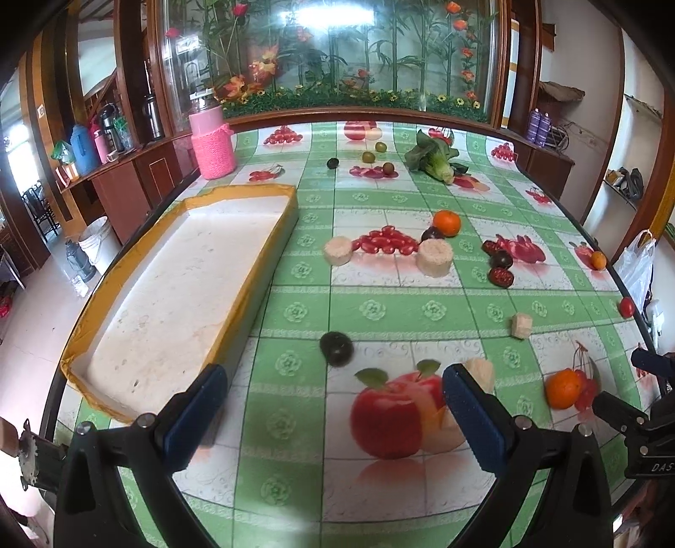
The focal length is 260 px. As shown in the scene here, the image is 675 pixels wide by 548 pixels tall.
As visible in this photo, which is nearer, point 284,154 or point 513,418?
point 513,418

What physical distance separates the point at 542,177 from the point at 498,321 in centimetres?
152.5

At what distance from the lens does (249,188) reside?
305 millimetres

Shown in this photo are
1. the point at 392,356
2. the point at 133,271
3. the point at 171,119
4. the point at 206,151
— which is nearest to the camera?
the point at 392,356

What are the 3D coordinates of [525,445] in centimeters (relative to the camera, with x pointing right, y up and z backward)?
(5.6, -4.6, -5.0)

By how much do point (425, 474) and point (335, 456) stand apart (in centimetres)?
6.3

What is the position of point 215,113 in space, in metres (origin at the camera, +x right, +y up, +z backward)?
(-0.215, 0.322, -0.355)

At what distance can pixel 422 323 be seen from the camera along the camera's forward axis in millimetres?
215

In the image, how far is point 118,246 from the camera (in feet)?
4.399

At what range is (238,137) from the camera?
54.1 centimetres

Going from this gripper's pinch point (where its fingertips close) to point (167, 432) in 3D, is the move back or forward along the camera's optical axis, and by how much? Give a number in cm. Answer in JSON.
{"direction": "back", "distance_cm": 7.2}

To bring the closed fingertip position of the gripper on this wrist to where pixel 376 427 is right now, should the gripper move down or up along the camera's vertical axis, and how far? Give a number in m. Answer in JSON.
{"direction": "down", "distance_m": 0.059}

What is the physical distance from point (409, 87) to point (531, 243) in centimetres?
119.9

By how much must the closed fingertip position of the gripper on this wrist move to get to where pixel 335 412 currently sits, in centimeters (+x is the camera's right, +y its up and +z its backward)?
(0.1, -5.0, -3.6)

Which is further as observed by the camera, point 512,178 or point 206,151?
point 512,178

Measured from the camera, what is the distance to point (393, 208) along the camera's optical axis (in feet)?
1.108

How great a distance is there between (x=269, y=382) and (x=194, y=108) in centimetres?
47.4

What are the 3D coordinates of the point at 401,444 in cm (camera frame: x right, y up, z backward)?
(4.6, -10.4, -14.9)

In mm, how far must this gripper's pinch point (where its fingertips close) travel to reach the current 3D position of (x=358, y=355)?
70

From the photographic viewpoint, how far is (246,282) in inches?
7.23

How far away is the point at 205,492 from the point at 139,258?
271 mm

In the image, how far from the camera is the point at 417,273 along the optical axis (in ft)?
0.838

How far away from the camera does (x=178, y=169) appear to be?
3.818 ft

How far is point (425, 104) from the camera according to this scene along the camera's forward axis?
3.385 ft

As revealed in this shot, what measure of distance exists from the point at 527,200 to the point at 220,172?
61.5cm

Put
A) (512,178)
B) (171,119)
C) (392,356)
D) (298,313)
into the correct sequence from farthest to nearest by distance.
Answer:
(171,119), (512,178), (298,313), (392,356)
